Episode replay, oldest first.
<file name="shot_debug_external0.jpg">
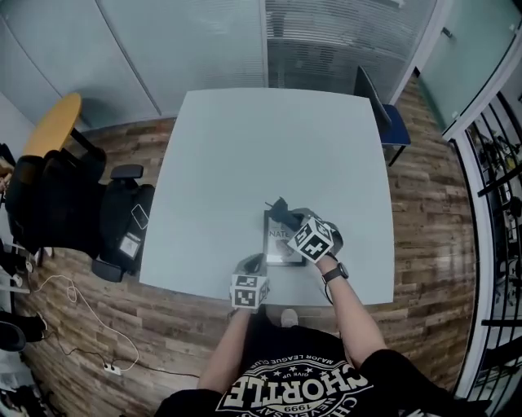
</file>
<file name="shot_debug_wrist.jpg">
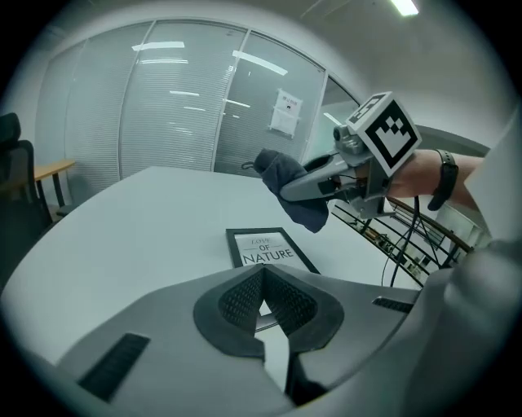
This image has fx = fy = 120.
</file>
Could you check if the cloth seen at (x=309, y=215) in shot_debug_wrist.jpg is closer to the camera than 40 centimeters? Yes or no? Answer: yes
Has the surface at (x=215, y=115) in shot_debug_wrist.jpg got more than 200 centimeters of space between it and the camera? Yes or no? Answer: no
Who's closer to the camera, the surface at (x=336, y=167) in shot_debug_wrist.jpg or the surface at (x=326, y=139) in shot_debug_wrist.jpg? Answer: the surface at (x=336, y=167) in shot_debug_wrist.jpg
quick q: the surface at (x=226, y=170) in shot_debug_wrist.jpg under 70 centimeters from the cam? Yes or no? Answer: no
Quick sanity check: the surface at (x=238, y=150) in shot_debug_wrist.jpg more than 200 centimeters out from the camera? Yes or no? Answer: no
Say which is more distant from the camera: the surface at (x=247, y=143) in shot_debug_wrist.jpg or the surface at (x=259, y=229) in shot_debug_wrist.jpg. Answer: the surface at (x=247, y=143) in shot_debug_wrist.jpg
